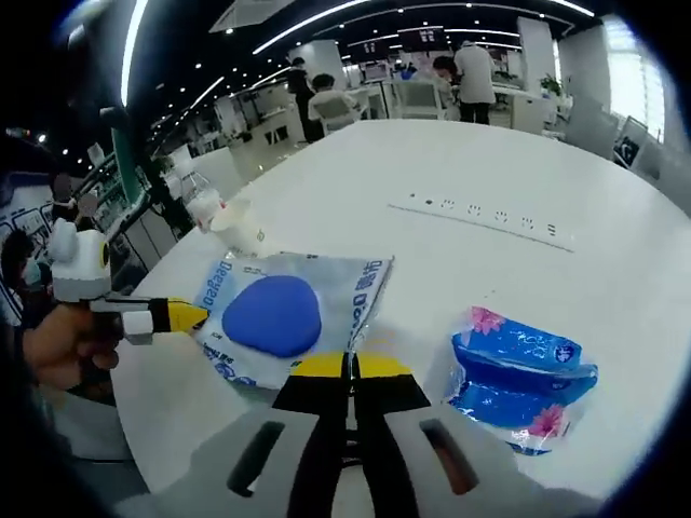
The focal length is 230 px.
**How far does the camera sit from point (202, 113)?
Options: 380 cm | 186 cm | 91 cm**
380 cm

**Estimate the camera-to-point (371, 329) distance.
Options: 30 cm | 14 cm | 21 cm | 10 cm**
21 cm

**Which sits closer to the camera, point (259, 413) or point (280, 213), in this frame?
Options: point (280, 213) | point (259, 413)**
point (259, 413)

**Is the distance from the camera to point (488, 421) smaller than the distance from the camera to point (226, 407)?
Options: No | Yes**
Yes

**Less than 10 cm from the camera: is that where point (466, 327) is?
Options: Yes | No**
No

